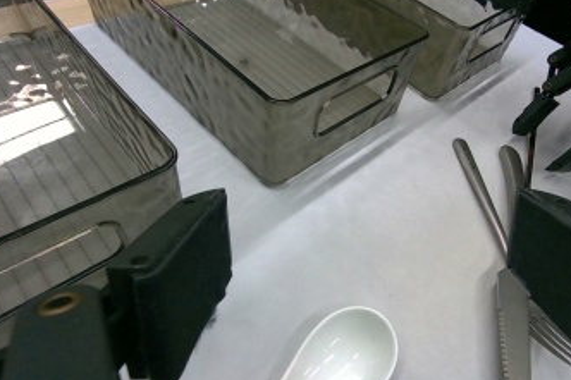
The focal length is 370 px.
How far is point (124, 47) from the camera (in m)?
0.319
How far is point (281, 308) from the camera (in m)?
0.207
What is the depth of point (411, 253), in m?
0.246
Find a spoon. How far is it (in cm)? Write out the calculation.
Location: (346, 355)
Opposite edges: (300, 347), (396, 347)
Apparent span = 396 - 300 = 96 px
Physical span ≈ 5.0 cm
Depth = focal length · physical span / apparent span = 370 · 5.0 / 96 = 19.3 cm
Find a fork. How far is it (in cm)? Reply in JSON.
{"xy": [546, 332], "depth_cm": 22.3}
